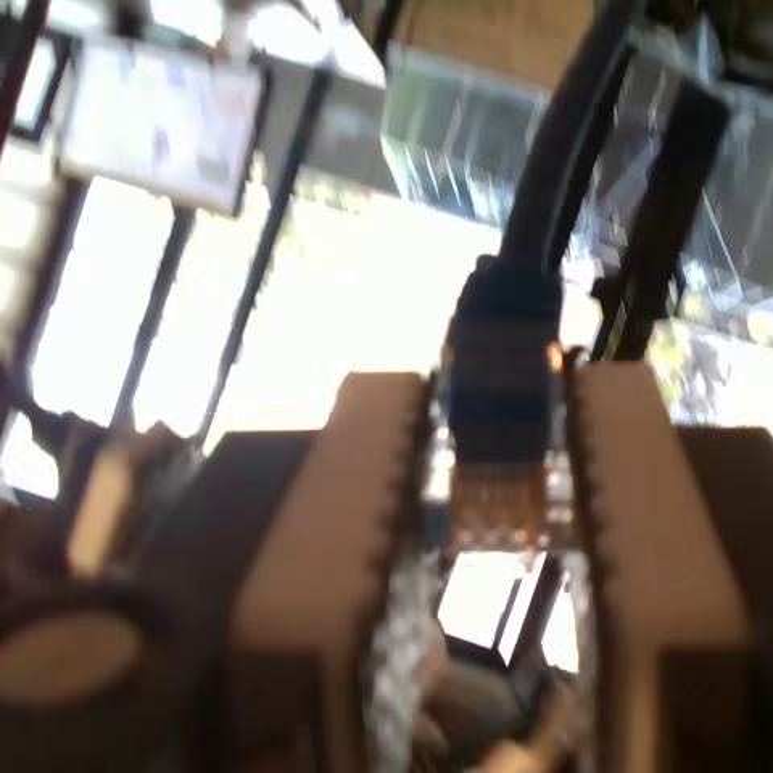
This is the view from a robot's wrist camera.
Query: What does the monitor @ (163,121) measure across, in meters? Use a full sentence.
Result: Side to side, the width of the monitor @ (163,121) is about 0.36 meters.
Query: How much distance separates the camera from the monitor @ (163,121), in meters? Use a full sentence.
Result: The monitor @ (163,121) is at a depth of 1.89 meters.
